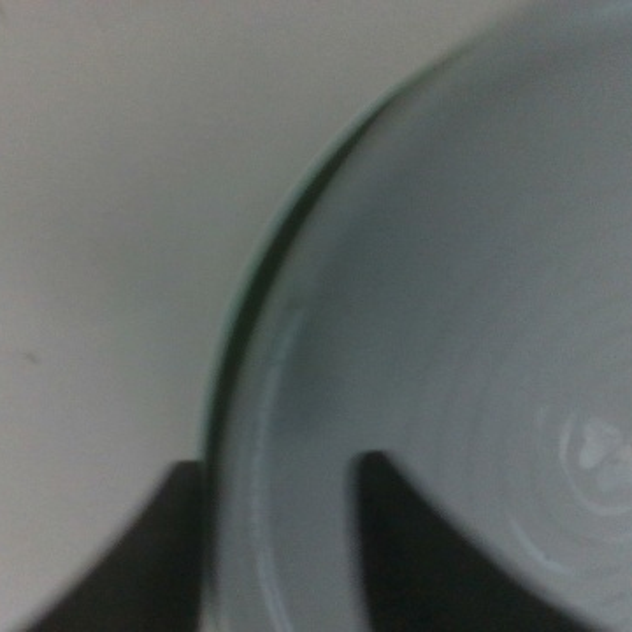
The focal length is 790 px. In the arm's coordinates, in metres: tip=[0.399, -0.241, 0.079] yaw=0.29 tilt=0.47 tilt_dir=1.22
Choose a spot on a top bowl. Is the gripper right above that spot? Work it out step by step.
Top bowl: at (581, 264)
Spot straight below the gripper: (239, 467)
Gap right in the image ≈ 0.081 m
Gap up in the image ≈ 0.037 m
Image right, in the arm's axes = (cos(yaw), sin(yaw)) = (cos(0.29), sin(0.29)) = (0.958, 0.286)
Image up, in the arm's axes = (-sin(yaw), cos(yaw)) = (-0.286, 0.958)
Move = gap right × image right + gap up × image up = 0.081 × (0.958, 0.286) + 0.037 × (-0.286, 0.958) = (0.067, 0.059) m
Target = tip + move = (0.399, -0.241) + (0.067, 0.059) = (0.466, -0.182) m
Distance to move = √(0.067² + 0.059²) = 0.089 m
Lined up (within 0.02 m)? 0.089 ≥ 0.02, so no
